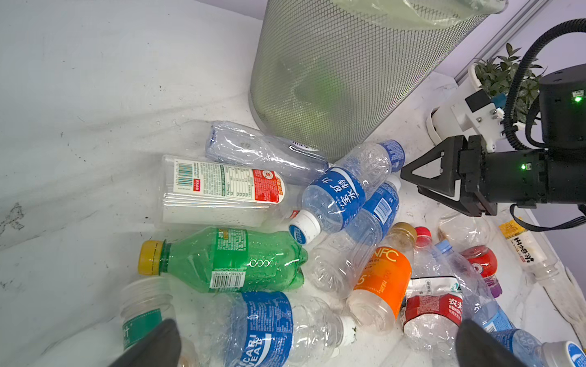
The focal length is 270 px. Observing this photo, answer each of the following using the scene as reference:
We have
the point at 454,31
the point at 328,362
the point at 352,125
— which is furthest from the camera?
the point at 352,125

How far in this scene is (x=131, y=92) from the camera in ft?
1.288

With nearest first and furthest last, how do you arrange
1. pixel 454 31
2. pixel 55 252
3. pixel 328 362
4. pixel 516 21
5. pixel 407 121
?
pixel 454 31 < pixel 55 252 < pixel 328 362 < pixel 407 121 < pixel 516 21

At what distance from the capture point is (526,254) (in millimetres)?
492

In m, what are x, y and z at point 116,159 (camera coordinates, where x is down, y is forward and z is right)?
(-0.027, 0.343, -0.205)

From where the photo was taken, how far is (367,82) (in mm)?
301

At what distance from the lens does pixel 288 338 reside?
258mm

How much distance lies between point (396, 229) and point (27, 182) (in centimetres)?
44.1

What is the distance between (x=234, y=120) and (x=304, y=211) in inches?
8.01

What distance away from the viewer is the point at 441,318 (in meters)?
0.324

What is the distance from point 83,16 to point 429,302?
2.010 feet

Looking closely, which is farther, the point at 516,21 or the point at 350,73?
the point at 516,21

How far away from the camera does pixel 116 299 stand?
0.918ft

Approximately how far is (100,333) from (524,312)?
62.7 cm

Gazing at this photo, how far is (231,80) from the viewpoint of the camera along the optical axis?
0.468 metres

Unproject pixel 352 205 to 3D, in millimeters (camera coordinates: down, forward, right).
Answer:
(23, 309, 69)

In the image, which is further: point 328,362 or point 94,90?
point 94,90

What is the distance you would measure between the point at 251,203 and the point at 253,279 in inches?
2.89

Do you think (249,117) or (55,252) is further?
(249,117)

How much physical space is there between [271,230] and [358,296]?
134 mm

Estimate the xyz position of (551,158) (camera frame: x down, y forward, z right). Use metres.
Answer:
(-0.023, 0.250, 0.261)

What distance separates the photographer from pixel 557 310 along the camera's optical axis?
0.491 meters

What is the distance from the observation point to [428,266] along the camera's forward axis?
0.385m
